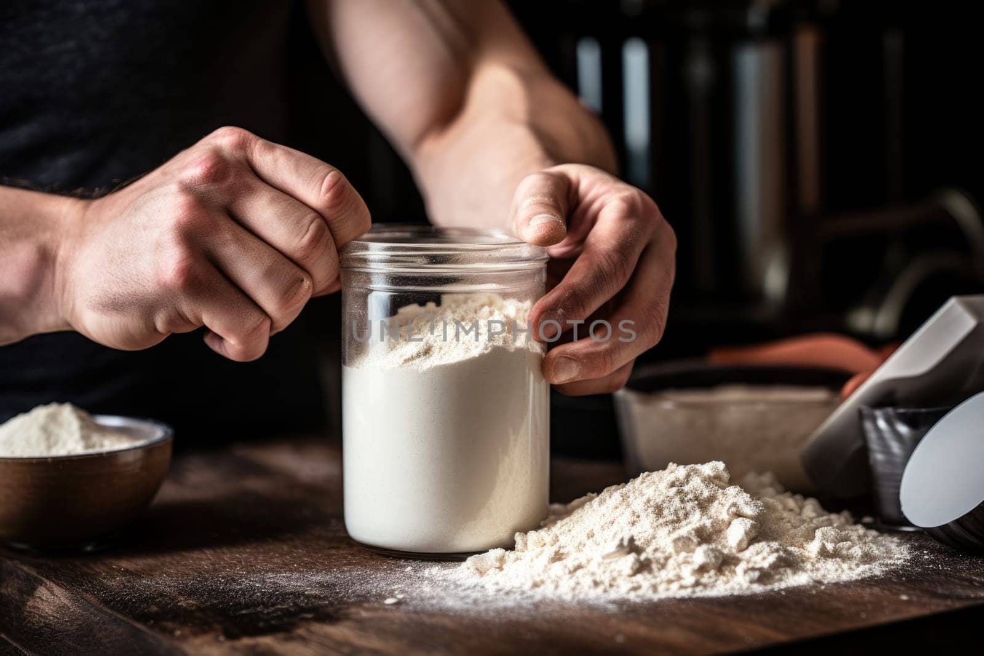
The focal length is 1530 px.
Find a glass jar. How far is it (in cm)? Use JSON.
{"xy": [442, 390], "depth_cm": 58.7}
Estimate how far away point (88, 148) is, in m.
0.802
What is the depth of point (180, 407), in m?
0.845
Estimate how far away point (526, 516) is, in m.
0.613
